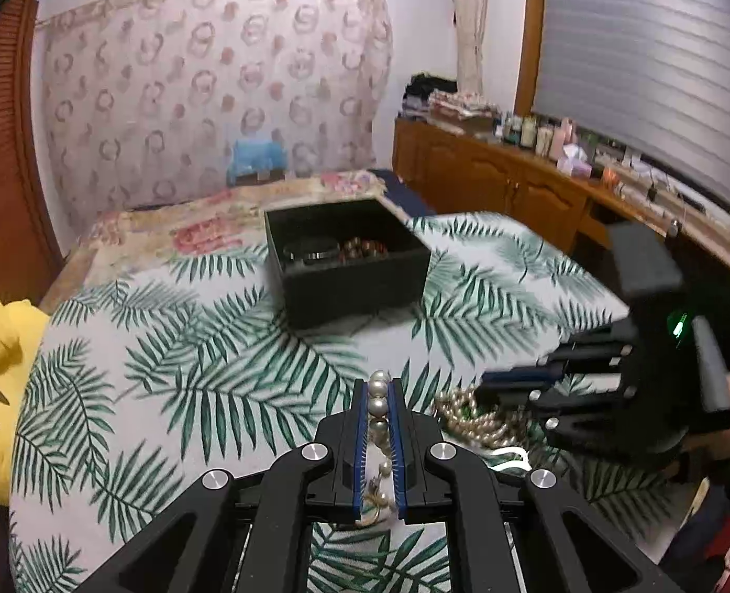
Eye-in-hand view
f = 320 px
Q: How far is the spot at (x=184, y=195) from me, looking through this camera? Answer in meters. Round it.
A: ~1.78 meters.
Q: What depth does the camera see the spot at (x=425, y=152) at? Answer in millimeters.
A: ~1918 millimeters.
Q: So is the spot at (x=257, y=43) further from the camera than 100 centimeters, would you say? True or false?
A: True.
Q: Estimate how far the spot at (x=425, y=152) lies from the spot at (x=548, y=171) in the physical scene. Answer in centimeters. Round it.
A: ~94 centimeters.
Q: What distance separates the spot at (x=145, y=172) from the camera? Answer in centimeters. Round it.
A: ~156 centimeters.
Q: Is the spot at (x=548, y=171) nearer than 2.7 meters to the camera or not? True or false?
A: True.
